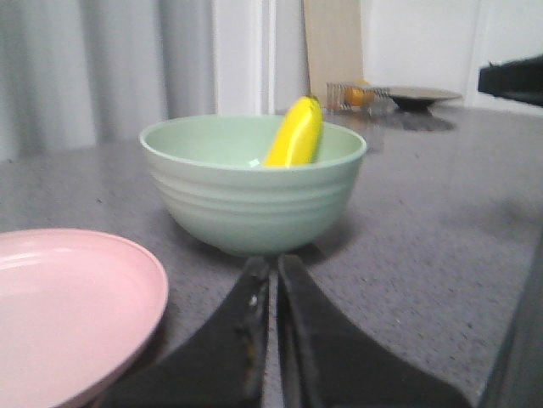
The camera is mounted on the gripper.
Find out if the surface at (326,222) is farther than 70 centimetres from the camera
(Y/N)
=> N
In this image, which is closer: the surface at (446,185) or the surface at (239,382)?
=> the surface at (239,382)
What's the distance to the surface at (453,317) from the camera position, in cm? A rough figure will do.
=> 30 centimetres
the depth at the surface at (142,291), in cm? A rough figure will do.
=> 29 centimetres
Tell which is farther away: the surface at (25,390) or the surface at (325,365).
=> the surface at (25,390)
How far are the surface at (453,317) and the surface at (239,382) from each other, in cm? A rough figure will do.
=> 29 centimetres
